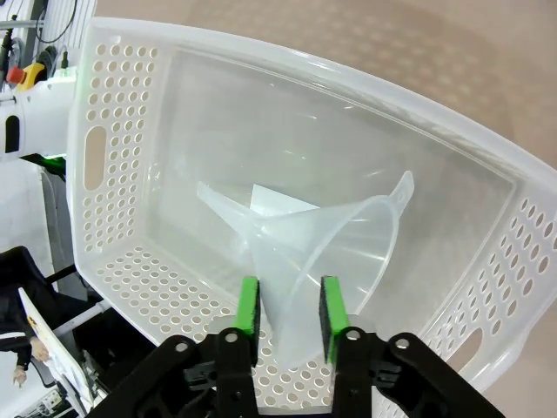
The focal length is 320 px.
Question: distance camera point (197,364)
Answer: approx. 92 millimeters

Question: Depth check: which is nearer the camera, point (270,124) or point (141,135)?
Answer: point (270,124)

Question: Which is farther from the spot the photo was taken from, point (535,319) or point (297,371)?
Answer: point (297,371)

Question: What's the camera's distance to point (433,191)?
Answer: approx. 168 millimeters

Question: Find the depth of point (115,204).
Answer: approx. 250 millimeters

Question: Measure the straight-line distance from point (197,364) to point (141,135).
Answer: approx. 209 millimeters

